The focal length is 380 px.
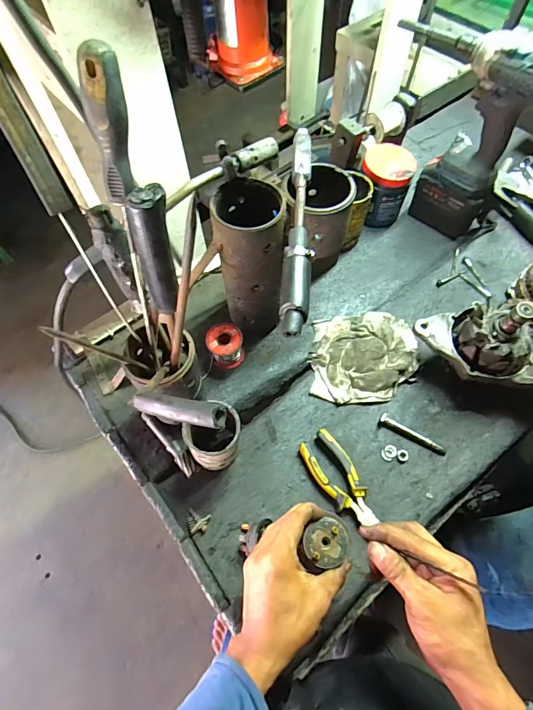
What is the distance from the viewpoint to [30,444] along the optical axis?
4.787 ft

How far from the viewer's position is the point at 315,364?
612 mm

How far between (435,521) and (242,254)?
0.447m

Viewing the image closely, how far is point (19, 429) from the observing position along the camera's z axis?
149.5 centimetres

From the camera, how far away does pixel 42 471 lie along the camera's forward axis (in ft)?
4.655

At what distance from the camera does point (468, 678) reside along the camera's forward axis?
0.307m

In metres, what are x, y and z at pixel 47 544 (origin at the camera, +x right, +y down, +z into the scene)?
(-0.737, 0.639, 1.291)

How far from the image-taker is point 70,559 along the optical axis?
4.168 feet

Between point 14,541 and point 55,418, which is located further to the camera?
point 55,418

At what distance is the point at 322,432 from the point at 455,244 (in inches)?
18.31

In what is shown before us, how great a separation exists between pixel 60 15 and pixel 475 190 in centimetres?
62.7

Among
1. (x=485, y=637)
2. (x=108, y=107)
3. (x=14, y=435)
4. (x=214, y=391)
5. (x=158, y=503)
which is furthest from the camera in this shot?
(x=14, y=435)

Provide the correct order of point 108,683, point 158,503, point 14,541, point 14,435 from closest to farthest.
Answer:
point 158,503 < point 108,683 < point 14,541 < point 14,435

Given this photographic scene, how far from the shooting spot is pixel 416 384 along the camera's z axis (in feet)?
1.995

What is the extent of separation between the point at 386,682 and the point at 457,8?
75.02 inches

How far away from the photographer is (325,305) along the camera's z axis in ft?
2.180

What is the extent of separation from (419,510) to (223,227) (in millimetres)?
450

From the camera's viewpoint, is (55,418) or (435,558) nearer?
(435,558)

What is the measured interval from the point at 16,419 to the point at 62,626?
761 mm

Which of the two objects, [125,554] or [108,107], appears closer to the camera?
[108,107]

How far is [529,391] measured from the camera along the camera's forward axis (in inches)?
22.80

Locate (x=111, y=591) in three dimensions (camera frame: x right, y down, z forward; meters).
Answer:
(-0.496, 0.758, 1.226)

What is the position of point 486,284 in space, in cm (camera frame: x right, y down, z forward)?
(39.8, -12.8, 69.4)
